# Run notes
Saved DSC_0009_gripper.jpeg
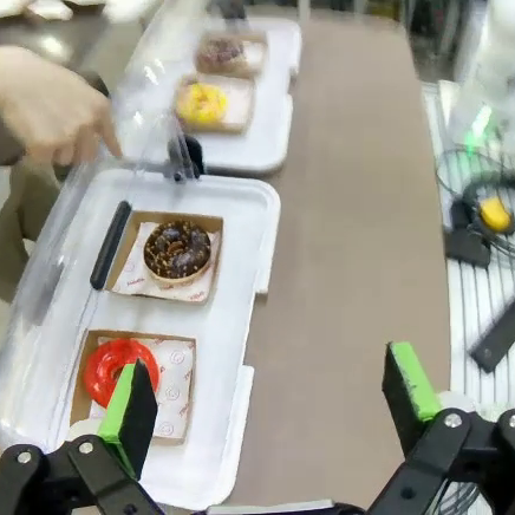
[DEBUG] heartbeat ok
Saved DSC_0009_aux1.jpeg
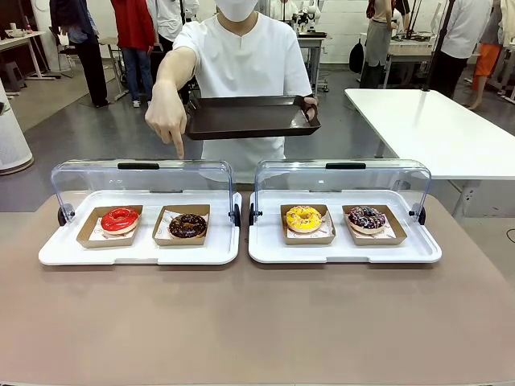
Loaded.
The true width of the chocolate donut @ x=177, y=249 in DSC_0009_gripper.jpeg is 90 millimetres.
